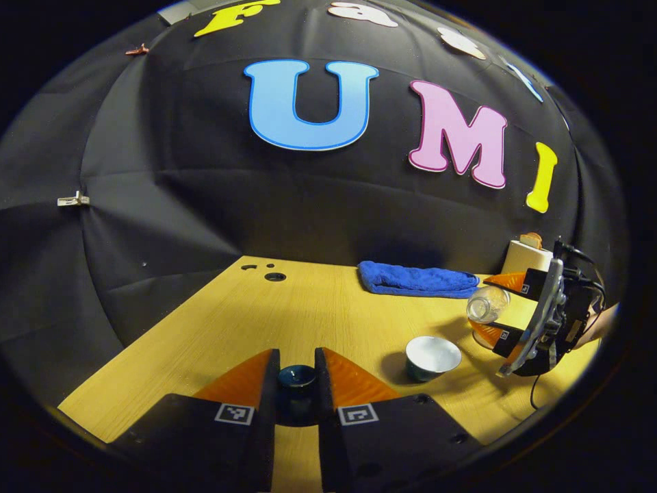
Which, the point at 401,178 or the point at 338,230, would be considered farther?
the point at 338,230

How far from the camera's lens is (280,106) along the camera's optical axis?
1.426 ft

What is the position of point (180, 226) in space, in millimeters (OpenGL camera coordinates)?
(-448, 72, -567)

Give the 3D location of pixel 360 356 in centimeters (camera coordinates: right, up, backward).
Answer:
(5.3, -18.4, -29.3)

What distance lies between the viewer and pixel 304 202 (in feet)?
1.926

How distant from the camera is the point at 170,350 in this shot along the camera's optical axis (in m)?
0.218

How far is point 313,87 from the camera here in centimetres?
41.9

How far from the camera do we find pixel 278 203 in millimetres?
590

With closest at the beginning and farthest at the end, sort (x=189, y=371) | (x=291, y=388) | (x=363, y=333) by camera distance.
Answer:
1. (x=291, y=388)
2. (x=189, y=371)
3. (x=363, y=333)

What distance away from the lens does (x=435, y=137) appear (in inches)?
18.79

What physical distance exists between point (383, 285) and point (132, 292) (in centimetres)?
73.8

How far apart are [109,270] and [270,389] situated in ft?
2.233

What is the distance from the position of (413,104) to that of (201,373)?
75.7 centimetres

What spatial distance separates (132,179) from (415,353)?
0.797m

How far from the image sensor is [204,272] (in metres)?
0.651

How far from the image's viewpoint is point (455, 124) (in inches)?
17.66

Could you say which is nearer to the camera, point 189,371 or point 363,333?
point 189,371
